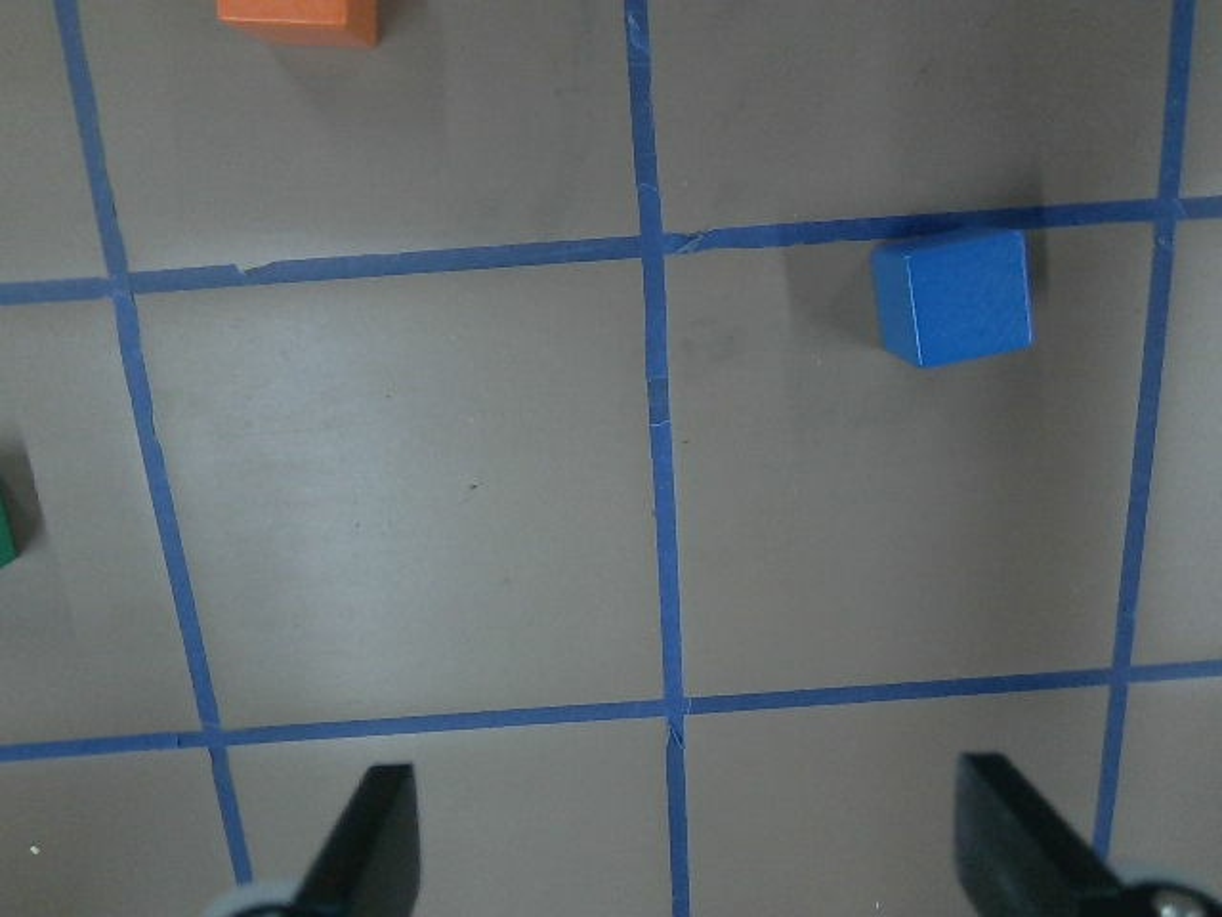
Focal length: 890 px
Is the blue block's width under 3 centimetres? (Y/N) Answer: N
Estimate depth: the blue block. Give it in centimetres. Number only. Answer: 36.4
